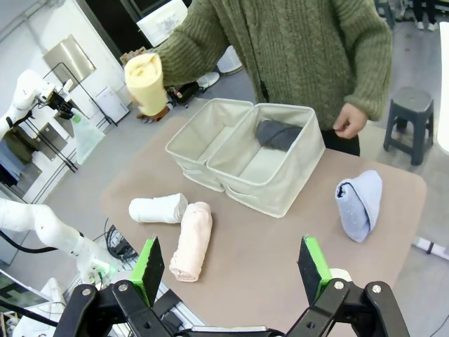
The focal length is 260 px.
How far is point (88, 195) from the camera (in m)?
2.95
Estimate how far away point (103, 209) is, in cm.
105.0
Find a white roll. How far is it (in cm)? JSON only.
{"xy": [167, 210], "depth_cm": 76.2}
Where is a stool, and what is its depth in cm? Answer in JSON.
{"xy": [412, 104], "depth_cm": 126.0}
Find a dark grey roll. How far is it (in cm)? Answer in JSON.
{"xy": [276, 135], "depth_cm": 75.3}
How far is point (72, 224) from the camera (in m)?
2.73
